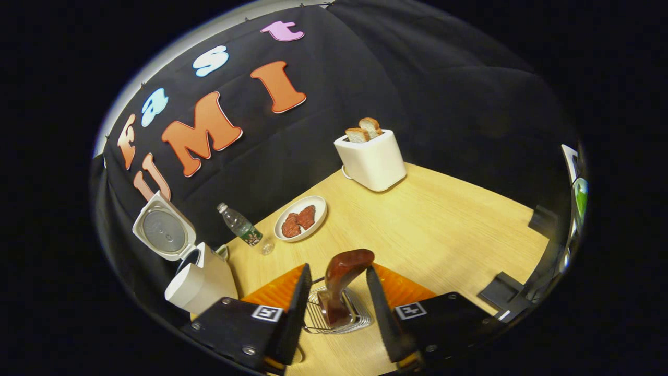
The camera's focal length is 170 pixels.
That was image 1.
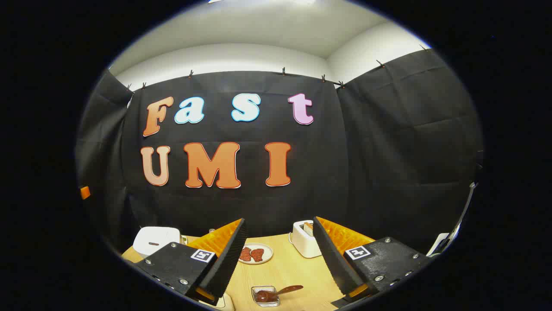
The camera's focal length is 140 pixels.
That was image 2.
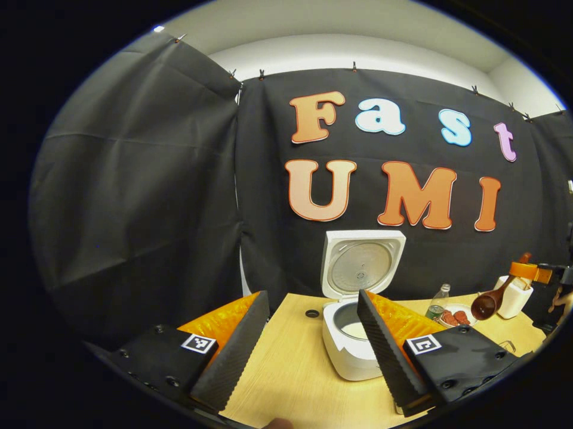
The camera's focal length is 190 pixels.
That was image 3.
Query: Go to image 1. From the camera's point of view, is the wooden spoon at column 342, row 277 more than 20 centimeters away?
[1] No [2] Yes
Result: 1
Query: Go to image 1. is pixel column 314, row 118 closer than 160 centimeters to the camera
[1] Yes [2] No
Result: 1
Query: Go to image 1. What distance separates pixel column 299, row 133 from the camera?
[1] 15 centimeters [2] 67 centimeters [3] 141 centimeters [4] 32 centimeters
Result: 2
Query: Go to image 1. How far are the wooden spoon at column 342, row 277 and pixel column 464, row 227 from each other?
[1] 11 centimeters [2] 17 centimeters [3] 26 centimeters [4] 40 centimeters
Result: 3
